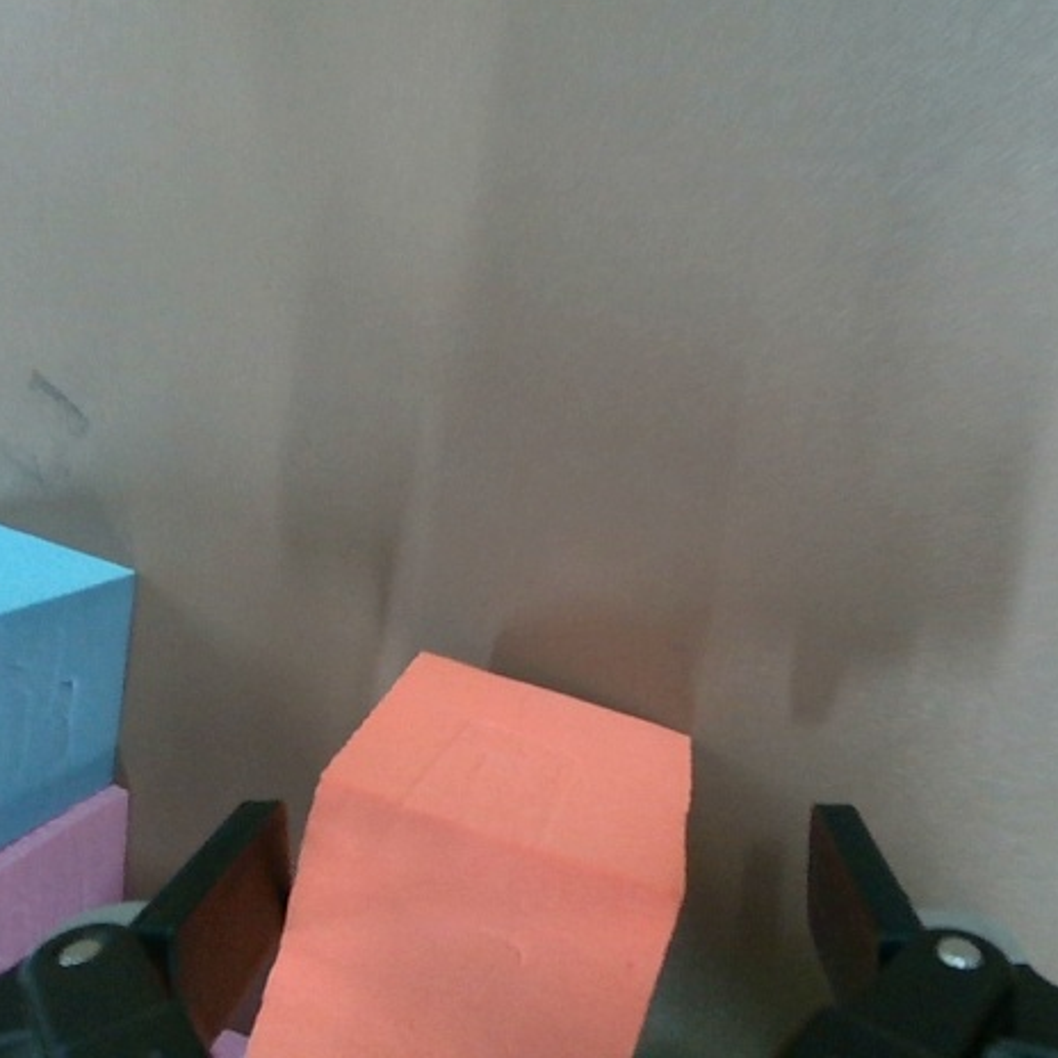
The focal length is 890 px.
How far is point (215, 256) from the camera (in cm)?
20.2
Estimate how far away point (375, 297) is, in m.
0.194
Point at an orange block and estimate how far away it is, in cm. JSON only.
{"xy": [489, 888], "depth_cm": 13.3}
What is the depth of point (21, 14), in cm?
20.5
